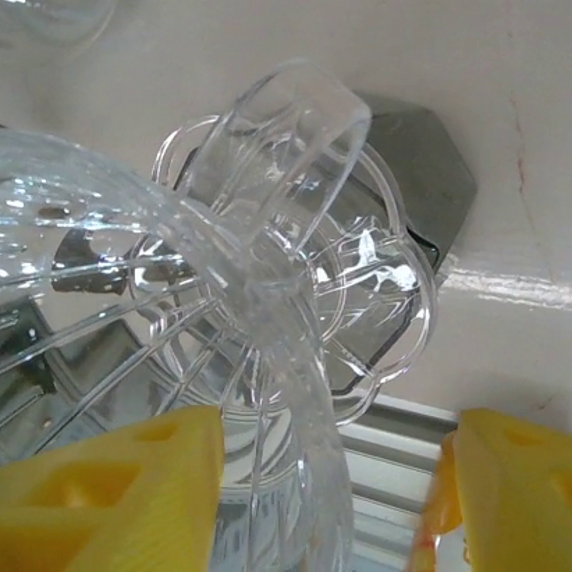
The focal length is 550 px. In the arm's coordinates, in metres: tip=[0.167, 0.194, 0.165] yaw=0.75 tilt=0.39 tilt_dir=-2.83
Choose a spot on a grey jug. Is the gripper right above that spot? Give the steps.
Grey jug: pixel (430, 176)
Where the gripper would land: (467, 217)
Error right in the picture ≈ -0.017 m
Error up in the picture ≈ 0.016 m
Picture right, in the arm's axes = (cos(yaw), sin(yaw)) = (cos(0.75), sin(0.75)) = (0.732, 0.682)
Picture up, in the arm's axes = (-sin(yaw), cos(yaw)) = (-0.682, 0.732)
Move = error right × picture right + error up × picture up = -0.017 × (0.732, 0.682) + 0.016 × (-0.682, 0.732) = (-0.023, 0.000) m
Goal = tip + move = (0.167, 0.194) + (-0.023, 0.000) = (0.144, 0.194) m
Length of the move = √((-0.023)² + 0.000²) = 0.023 m
Lined up (within 0.02 m)? 0.023 ≥ 0.02, so no
